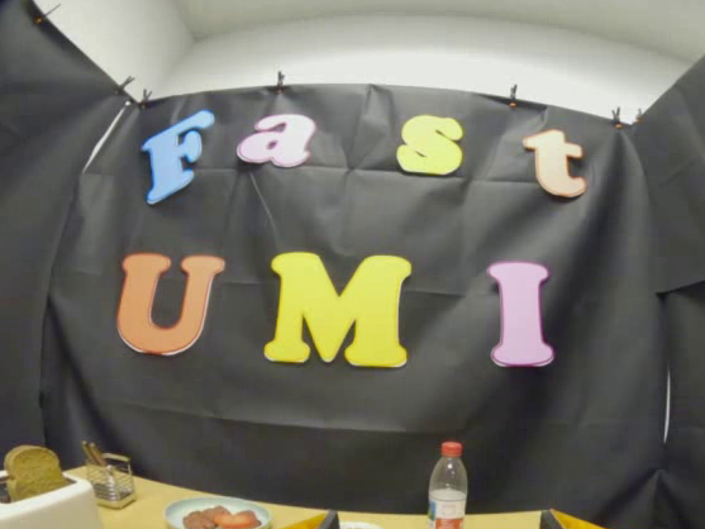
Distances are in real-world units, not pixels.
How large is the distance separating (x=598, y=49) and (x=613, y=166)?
98.7 centimetres

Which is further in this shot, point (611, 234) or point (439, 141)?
point (439, 141)

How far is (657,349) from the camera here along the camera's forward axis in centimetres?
82.8

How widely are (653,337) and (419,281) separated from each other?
2.162 feet

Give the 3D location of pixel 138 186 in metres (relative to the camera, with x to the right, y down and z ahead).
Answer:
(-0.725, -0.324, 1.189)

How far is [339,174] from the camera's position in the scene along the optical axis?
45.75 inches

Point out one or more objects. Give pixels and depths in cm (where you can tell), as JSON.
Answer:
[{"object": "small wire rack", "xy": [110, 477]}, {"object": "plastic bottle", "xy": [447, 500], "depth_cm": 51.2}]

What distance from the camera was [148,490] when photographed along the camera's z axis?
712 millimetres

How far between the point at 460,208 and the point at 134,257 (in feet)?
3.181

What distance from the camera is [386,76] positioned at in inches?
53.95

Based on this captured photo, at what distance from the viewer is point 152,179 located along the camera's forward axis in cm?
120.0

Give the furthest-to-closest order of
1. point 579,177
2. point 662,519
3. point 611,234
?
point 579,177
point 611,234
point 662,519

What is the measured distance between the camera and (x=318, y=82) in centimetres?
131.5

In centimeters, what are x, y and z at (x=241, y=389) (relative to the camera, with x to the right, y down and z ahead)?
(-29.4, 33.8, 95.7)

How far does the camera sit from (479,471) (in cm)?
83.8

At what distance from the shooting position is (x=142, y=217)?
1.158 m

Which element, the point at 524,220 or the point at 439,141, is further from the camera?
the point at 439,141

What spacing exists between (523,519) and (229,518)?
585 millimetres
